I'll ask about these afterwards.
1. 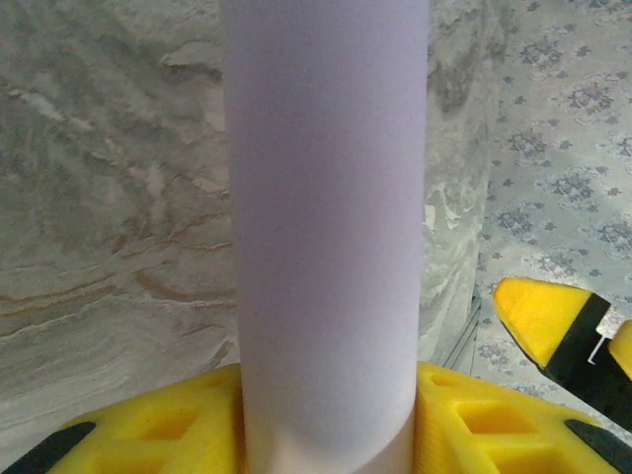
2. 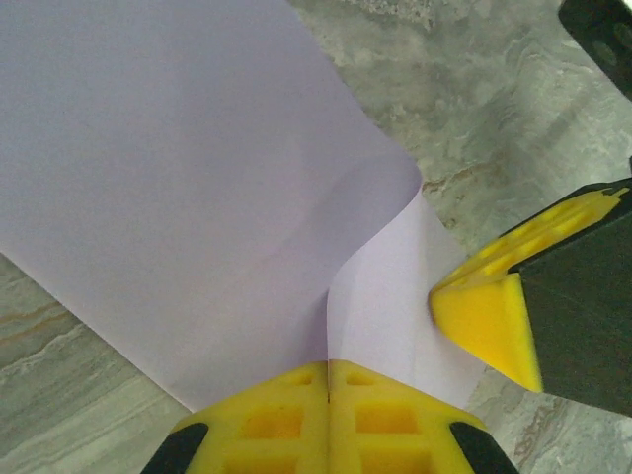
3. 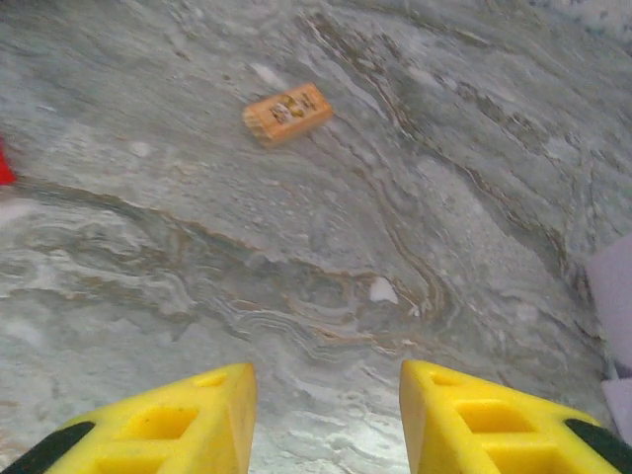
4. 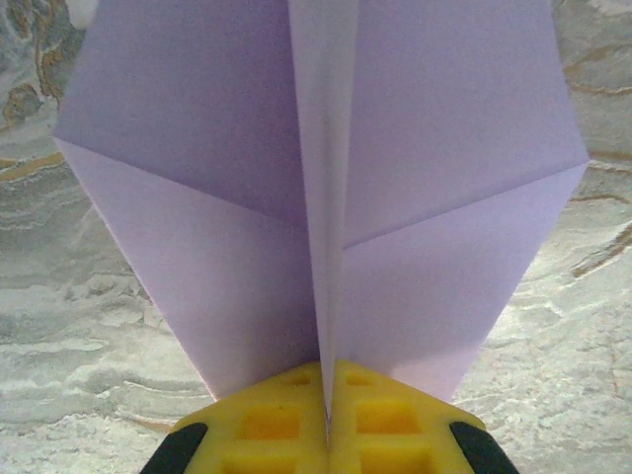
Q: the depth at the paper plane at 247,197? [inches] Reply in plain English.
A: The range from the camera to the paper plane at 247,197 is 2.9 inches.
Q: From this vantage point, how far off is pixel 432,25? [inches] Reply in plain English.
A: Measured from the camera, pixel 432,25 is 2.9 inches away.
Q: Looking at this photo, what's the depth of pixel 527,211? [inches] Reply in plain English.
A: In this image, the depth of pixel 527,211 is roughly 3.1 inches.
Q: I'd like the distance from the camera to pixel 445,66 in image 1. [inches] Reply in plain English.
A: Pixel 445,66 in image 1 sits 11.6 inches from the camera.
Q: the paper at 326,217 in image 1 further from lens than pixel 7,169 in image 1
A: No
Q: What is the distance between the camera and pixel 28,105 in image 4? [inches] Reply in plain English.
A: The range from the camera to pixel 28,105 in image 4 is 3.5 inches.
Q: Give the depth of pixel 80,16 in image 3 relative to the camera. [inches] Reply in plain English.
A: Seen from the camera, pixel 80,16 in image 3 lies at a depth of 9.8 inches.
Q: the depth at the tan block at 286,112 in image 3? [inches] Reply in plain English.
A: The tan block at 286,112 in image 3 lies at roughly 10.6 inches from the camera.
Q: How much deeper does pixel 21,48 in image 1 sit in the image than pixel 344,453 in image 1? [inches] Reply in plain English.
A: The additional distance from the camera to pixel 21,48 in image 1, beyond pixel 344,453 in image 1, is 0.8 inches.
